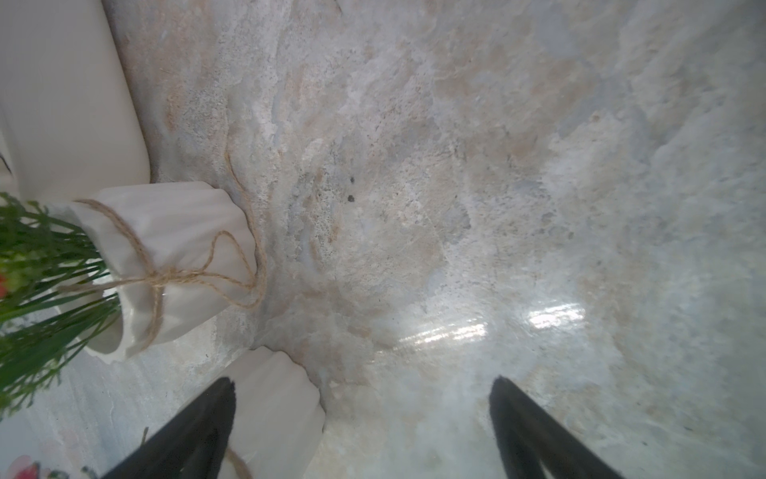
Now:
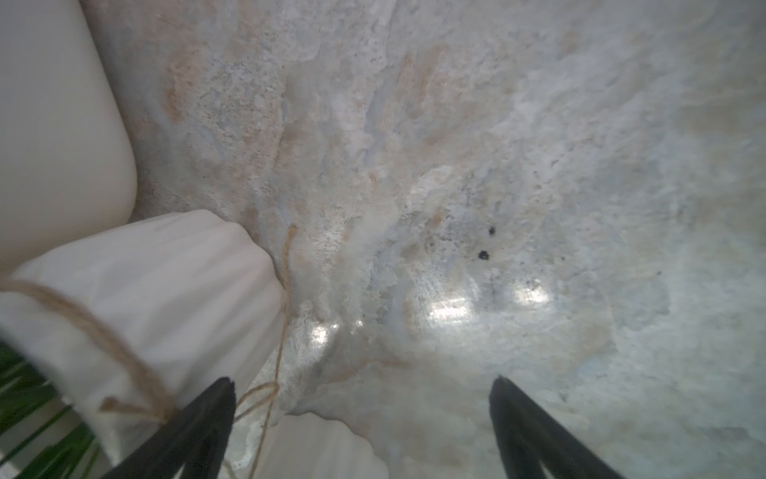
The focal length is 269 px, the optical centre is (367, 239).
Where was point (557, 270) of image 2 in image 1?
[396, 203]
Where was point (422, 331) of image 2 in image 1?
[324, 264]
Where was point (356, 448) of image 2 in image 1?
[292, 371]
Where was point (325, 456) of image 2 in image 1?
[264, 370]
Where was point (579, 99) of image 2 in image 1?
[381, 85]
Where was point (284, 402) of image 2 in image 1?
[246, 339]
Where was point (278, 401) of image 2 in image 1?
[242, 338]
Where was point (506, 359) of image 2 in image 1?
[380, 280]
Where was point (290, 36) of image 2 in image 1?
[227, 71]
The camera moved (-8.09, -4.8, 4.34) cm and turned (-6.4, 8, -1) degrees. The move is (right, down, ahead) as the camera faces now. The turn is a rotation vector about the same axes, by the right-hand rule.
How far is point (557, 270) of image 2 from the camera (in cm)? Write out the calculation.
Match in image 1: (396, 203)
Lens distortion: small
Without the rotation = (396, 203) rotated by (6.4, -8, 1) degrees = (359, 172)
Disparity in x = 359 - 557 = -198 px
Pixels from centre = 359 - 367 = -8 px
Depth = (focal length × move right - pixels from centre × move ahead) / disparity = (269 × (-8.09) - (-8) × 4.34) / (-198) = (-2176.21 - (-34.72)) / (-198) = -2141.49 / (-198) = 10.8 cm
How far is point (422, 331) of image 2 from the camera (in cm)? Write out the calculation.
Match in image 1: (324, 264)
Lens distortion: small
Without the rotation = (324, 264) rotated by (6.4, -8, 1) degrees = (284, 233)
Disparity in x = 284 - 422 = -138 px
Pixels from centre = 284 - 367 = -83 px
Depth = (focal length × move right - pixels from centre × move ahead) / disparity = (269 × (-8.09) - (-83) × 4.34) / (-138) = (-2176.21 - (-360.22)) / (-138) = -1815.99 / (-138) = 13.2 cm
